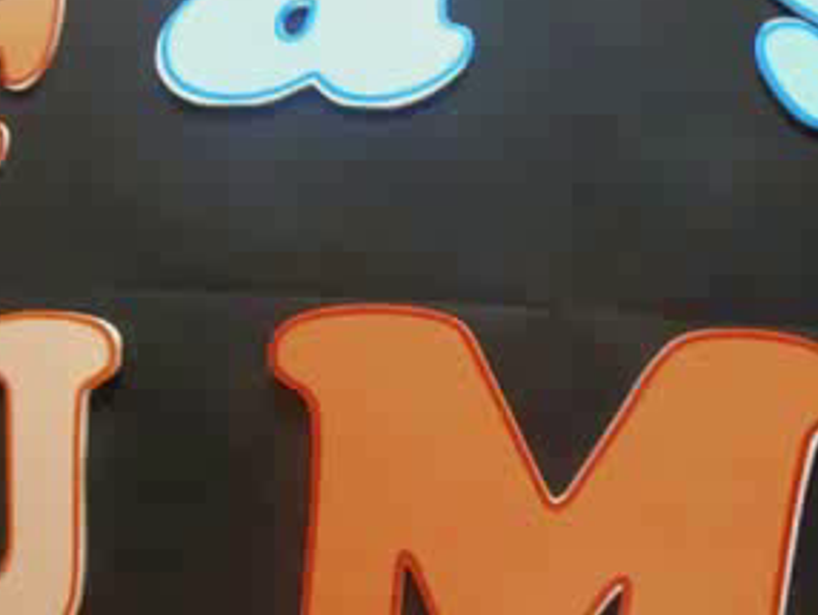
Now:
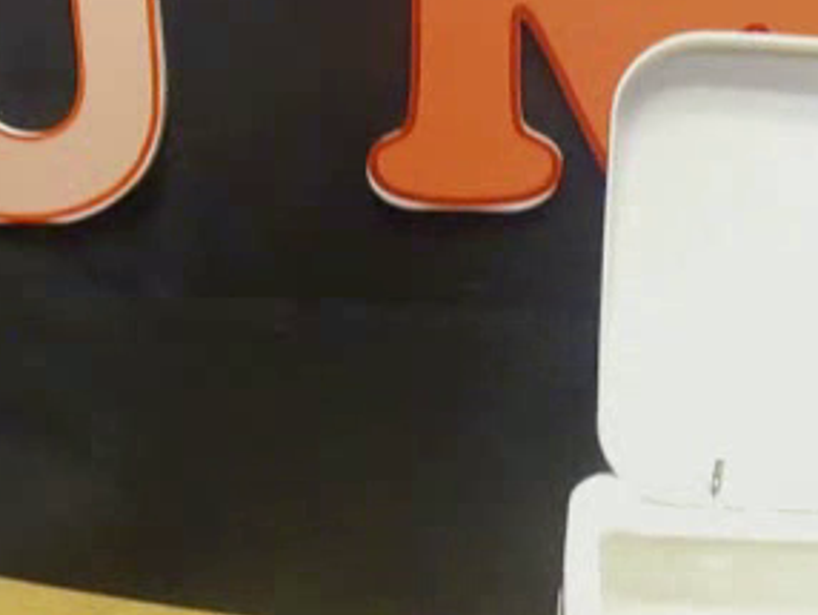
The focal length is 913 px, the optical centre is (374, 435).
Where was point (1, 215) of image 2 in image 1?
out of view
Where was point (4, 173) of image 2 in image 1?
out of view
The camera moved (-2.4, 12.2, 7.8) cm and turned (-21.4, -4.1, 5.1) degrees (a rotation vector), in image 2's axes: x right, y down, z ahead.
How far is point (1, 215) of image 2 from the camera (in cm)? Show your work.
Same point in image 1: out of view, so can't triangulate
Depth ≈ 54.9 cm
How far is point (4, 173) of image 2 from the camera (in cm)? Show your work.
Same point in image 1: out of view, so can't triangulate
Depth ≈ 53.4 cm
